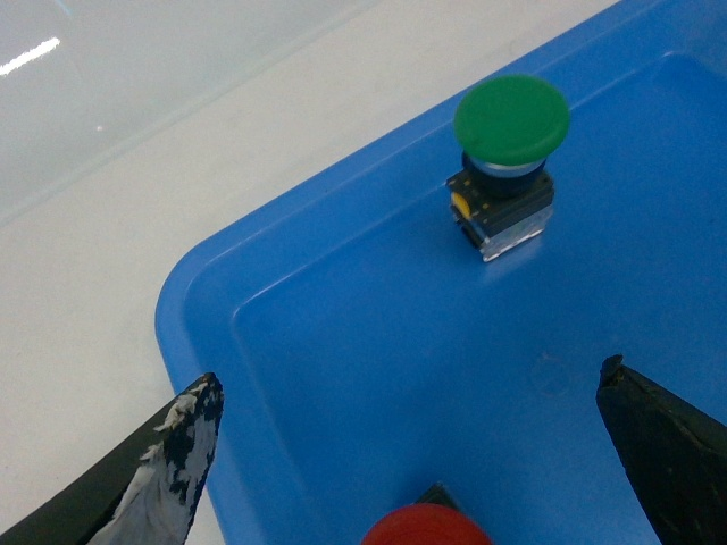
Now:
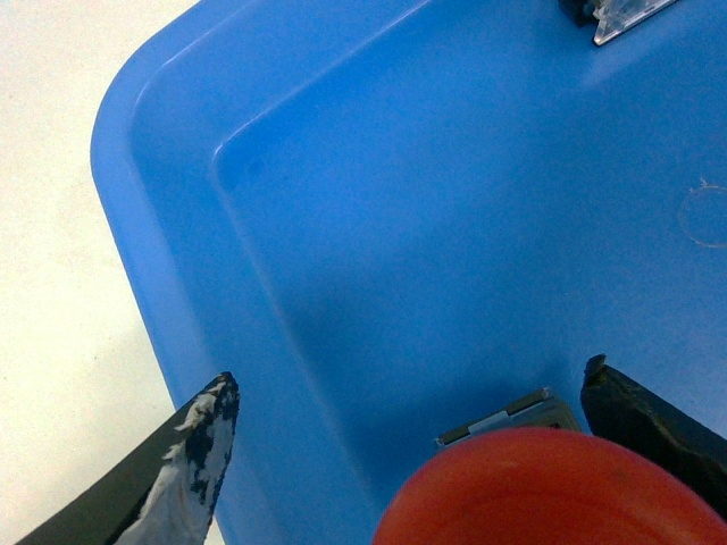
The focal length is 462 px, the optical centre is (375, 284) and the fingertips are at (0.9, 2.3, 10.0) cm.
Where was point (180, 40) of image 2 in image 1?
[225, 243]
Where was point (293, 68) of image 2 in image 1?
[293, 261]
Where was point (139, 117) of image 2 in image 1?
[190, 293]
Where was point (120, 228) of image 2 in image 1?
[170, 361]
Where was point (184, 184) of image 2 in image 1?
[214, 334]
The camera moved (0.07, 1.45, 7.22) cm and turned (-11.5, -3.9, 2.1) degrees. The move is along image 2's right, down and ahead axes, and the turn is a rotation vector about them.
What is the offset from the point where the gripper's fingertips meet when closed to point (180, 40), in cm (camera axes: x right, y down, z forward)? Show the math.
Match in image 1: (225, 243)
Lens distortion: small
Without the rotation = (225, 243) rotated by (11.5, 3.9, -2.1) degrees = (251, 154)
Shift in y = 154 - 40 = 114 px
Pixels from centre = 154 - 284 = -130 px
Depth = (focal length · move down - pixels from centre · move ahead) / shift = (462 · 1.45 - (-130) · 7.22) / 114 = (669.9 - (-938.6)) / 114 = 1608.5 / 114 = 14.1 cm
Right of the camera ≈ -6.0 cm
Down from the camera ≈ -7.6 cm
Offset = (right, down, depth) - fingertips = (-6.0, -7.6, 14.1) - (0.9, 2.3, 10.0) = (-6.9, -9.9, 4.1) cm
Between the fingers? no
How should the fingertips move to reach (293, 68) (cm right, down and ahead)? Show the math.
Match in image 1: (293, 261)
Lens distortion: small
Without the rotation = (293, 261) rotated by (11.5, 3.9, -2.1) degrees = (321, 169)
Shift in y = 169 - 68 = 101 px
Pixels from centre = 169 - 284 = -115 px
Depth = (focal length · move down - pixels from centre · move ahead) / shift = (462 · 1.45 - (-115) · 7.22) / 101 = (669.9 - (-830.3)) / 101 = 1500.2 / 101 = 14.9 cm
Right of the camera = (x - centre x) · depth / focal length = (293 - 375) · 14.9 / 462 = -2.6 cm
Down from the camera = (y - centre y) · depth / focal length = (68 - 284) · 14.9 / 462 = -7.0 cm
Offset = (right, down, depth) - fingertips = (-2.6, -7.0, 14.9) - (0.9, 2.3, 10.0) = (-3.5, -9.3, 4.9) cm
Between the fingers? no
